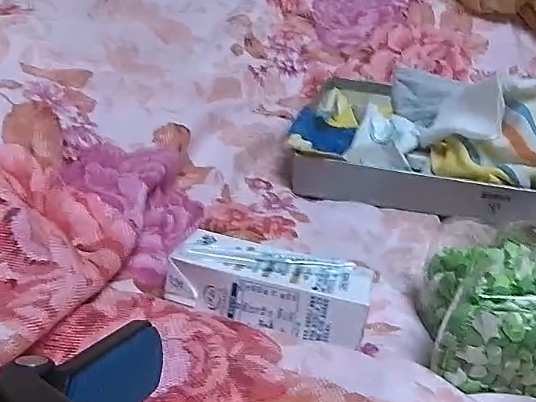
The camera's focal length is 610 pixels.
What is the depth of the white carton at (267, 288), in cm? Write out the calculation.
Physical size ≈ 11.0 cm
Edge pixels: (170, 266), (368, 311)
Size in the image = √((368 − 170)² + (311 − 266)²) = 203 px
Depth = focal length × physical size / size in the image = 610 × 11.0 / 203 = 33.1 cm
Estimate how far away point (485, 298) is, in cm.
32.7
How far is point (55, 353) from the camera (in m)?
0.243
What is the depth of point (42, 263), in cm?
25.9
